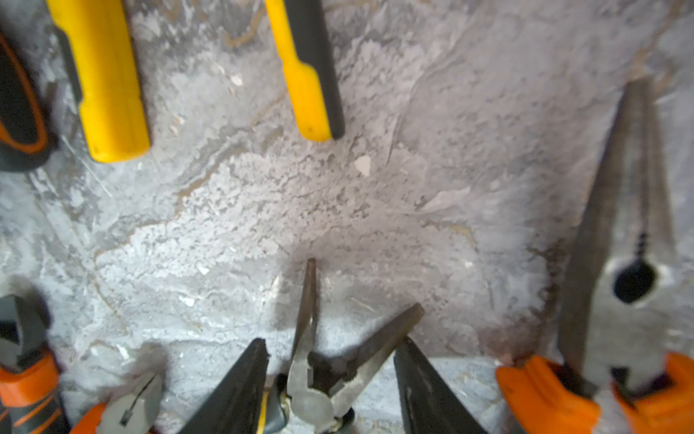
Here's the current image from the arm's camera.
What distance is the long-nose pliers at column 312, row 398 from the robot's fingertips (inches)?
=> about 0.8 inches
